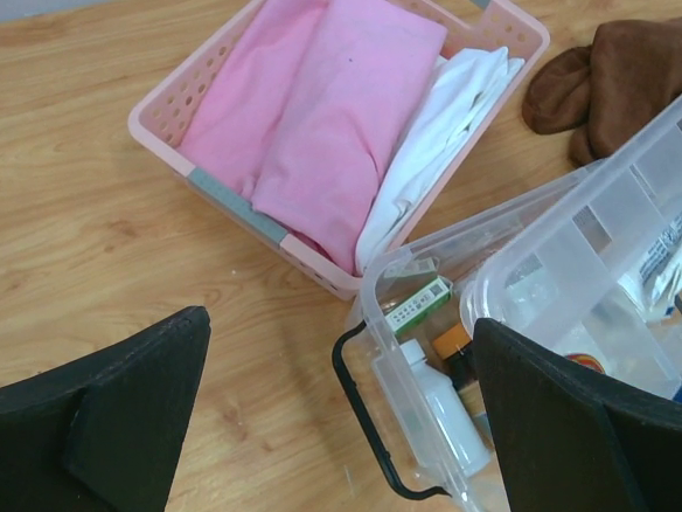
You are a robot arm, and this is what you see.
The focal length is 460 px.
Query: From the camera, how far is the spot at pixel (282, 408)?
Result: 13.7 inches.
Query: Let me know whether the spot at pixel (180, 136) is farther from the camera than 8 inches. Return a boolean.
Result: True
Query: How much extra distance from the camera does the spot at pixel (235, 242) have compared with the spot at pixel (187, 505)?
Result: 2.6 inches.
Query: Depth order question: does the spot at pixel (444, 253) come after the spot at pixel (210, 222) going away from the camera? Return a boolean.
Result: False
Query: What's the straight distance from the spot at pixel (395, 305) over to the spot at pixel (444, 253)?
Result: 4.3 inches.
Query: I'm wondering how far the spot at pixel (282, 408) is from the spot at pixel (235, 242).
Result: 5.5 inches.
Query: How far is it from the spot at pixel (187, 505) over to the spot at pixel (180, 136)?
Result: 11.2 inches.
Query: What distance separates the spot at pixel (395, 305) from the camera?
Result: 15.2 inches.
